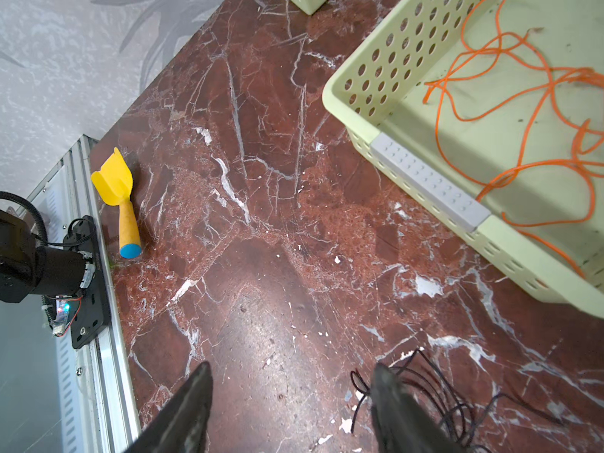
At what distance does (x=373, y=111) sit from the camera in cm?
25.4

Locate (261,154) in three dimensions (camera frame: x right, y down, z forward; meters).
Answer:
(-0.053, -0.085, 0.322)

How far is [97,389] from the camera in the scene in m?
0.32

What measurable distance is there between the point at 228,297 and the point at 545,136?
316mm

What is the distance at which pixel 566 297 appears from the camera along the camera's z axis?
12.0 cm

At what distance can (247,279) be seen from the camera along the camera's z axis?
0.28 metres

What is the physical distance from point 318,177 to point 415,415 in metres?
0.23

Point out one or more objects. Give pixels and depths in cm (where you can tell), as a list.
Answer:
- orange cables (547,117)
- marble table (268,196): 30.0 cm

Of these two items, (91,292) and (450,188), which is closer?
(450,188)

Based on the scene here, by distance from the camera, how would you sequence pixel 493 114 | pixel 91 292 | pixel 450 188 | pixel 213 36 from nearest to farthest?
pixel 450 188 < pixel 493 114 < pixel 91 292 < pixel 213 36

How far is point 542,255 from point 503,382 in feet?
0.35

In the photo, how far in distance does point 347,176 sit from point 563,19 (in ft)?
0.70

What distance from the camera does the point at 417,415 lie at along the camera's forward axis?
0.224 ft

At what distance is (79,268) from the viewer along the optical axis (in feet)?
1.17

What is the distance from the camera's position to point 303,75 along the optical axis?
0.33 meters

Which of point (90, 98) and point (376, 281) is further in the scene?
point (90, 98)

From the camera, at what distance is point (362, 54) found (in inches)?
7.94

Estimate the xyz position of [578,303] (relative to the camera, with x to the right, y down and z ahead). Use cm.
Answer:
(12.0, 3.2, 11.8)
